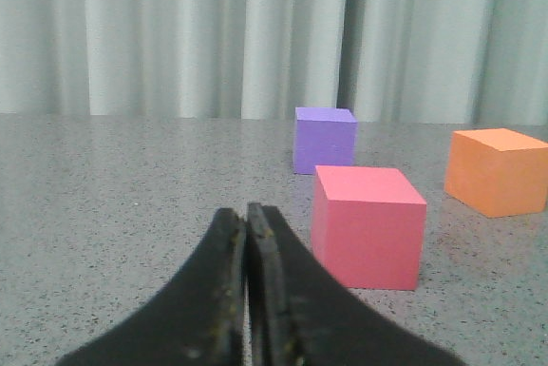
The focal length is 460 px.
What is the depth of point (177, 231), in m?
0.36
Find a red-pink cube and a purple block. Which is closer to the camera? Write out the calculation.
Red-pink cube: pixel (369, 212), depth ~ 28.4 cm
Purple block: pixel (325, 129), depth ~ 47.7 cm
Comparison: 28.4 < 47.7
Closer to the camera: red-pink cube
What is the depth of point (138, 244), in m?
0.34
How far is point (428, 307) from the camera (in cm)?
28.2
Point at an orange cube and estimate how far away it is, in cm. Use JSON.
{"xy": [498, 166], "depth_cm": 39.3}
